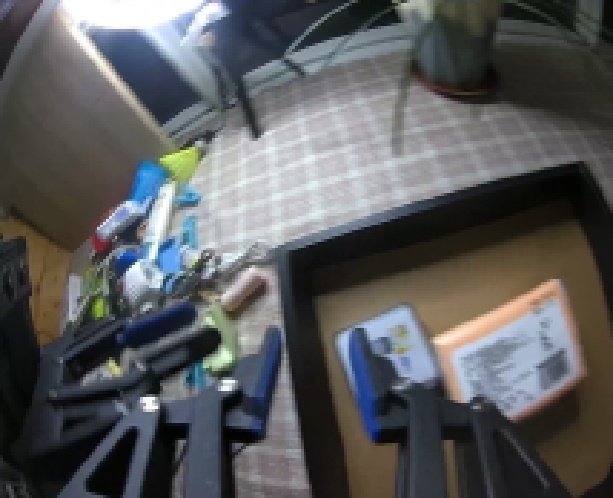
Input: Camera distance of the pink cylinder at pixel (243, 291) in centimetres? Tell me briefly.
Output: About 26.5 centimeters from the camera.
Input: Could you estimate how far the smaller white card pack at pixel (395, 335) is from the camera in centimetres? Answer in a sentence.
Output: I'd estimate 18.3 centimeters.
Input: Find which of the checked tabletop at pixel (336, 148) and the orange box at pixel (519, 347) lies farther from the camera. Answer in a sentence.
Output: That's the checked tabletop.
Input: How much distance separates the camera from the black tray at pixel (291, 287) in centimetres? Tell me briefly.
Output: Estimated at 21.1 centimeters.
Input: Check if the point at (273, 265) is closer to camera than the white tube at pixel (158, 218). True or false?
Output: True
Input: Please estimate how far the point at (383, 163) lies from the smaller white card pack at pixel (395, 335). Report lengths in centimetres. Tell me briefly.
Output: ~18.1 centimeters
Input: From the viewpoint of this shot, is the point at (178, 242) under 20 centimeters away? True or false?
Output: False
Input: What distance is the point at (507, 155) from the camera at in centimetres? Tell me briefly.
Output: Roughly 21.6 centimeters from the viewpoint.
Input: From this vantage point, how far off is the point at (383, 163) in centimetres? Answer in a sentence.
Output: It's roughly 27.1 centimeters from the lens.
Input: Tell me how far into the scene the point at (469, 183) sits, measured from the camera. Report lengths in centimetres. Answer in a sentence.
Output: The camera is 22.6 centimeters from the point at (469, 183).
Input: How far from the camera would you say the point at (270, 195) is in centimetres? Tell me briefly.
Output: Maybe 31.4 centimeters.
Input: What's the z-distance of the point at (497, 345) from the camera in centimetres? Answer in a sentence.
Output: It's roughly 13.3 centimeters from the lens.
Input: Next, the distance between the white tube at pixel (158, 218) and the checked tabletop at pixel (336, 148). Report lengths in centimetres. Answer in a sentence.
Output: I get 27.4 centimeters.
